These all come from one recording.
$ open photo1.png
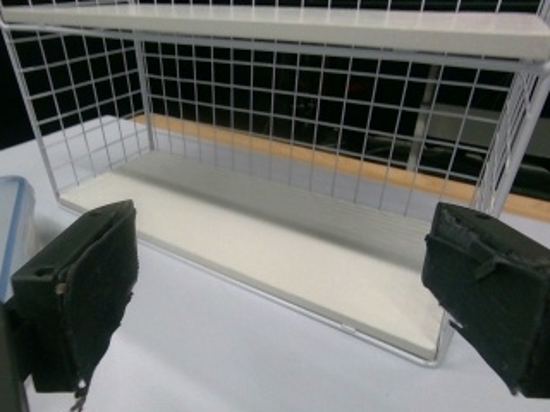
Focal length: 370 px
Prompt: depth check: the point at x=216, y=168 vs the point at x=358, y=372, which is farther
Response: The point at x=216, y=168 is farther.

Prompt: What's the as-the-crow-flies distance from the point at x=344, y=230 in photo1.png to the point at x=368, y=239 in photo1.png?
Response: Estimated: 2.4 cm.

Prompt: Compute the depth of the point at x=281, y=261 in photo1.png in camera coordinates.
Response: 32.0 cm, roughly.

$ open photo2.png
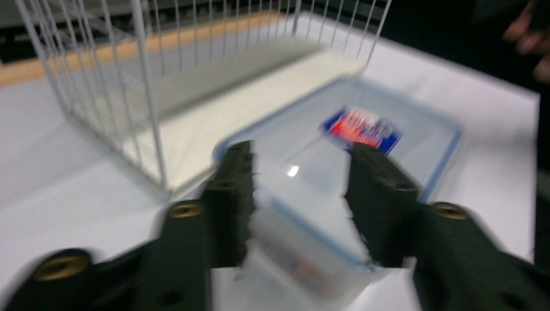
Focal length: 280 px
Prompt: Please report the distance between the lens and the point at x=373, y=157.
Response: The depth is 9.3 cm.

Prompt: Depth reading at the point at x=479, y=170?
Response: 31.0 cm.

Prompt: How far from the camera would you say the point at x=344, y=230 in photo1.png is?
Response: About 36.3 cm from the camera.

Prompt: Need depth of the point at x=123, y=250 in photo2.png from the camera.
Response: Depth: 18.9 cm.

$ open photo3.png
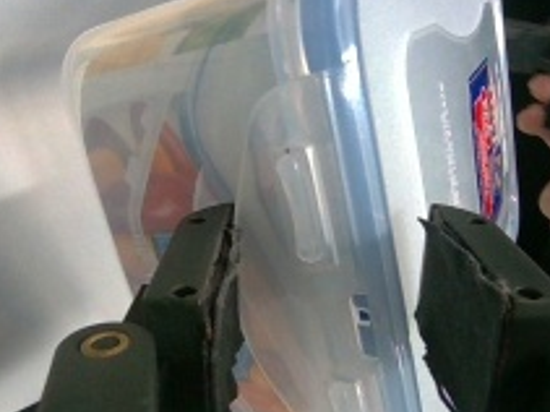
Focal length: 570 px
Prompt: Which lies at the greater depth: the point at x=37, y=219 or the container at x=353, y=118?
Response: The point at x=37, y=219 sits farther back.

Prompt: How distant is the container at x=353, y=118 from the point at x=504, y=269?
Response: It's about 3.2 cm.

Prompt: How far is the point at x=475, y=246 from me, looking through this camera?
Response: It's 8.7 cm away.

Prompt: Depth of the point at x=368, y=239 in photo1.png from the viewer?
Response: That's 35.1 cm.

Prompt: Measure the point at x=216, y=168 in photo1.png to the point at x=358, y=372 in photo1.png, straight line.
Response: 30.1 cm or so.

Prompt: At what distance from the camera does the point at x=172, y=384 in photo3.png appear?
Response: About 7.5 cm from the camera.

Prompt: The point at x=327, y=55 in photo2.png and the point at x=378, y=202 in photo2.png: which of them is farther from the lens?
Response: The farther one is the point at x=327, y=55 in photo2.png.

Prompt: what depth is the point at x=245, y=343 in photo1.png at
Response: Roughly 25.9 cm from the viewpoint.

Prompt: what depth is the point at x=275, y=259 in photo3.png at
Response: Roughly 10.6 cm from the viewpoint.

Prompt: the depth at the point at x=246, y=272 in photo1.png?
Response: Roughly 30.7 cm.

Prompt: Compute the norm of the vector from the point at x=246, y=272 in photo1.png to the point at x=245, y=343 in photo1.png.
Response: Around 6.4 cm.

